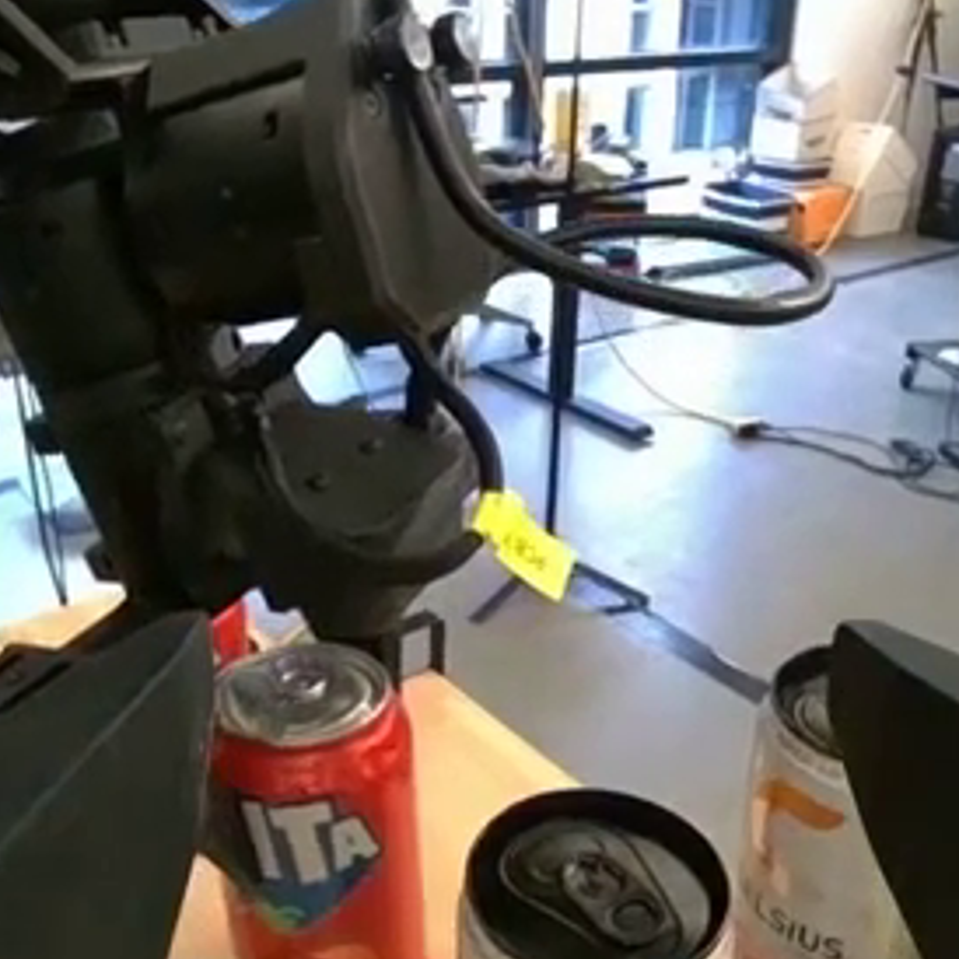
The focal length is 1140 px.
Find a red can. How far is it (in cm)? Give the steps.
Pixel: (309, 722)
Endpoints: (230, 848), (416, 836)
Size in pixels = √((416 - 230)² + (848 - 836)²) = 186 px
Real size ≈ 5.7 cm
Depth = focal length × real size / size in pixels = 1140 × 5.7 / 186 = 34.9 cm
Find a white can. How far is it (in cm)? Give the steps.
Pixel: (589, 953)
Endpoints: (459, 941), (729, 947)
Size in pixels = √((729 - 459)² + (947 - 941)²) = 270 px
Real size ≈ 5.3 cm
Depth = focal length × real size / size in pixels = 1140 × 5.3 / 270 = 22.4 cm
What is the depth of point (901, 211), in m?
5.779
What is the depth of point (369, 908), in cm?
34.8
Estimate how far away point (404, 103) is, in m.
0.255
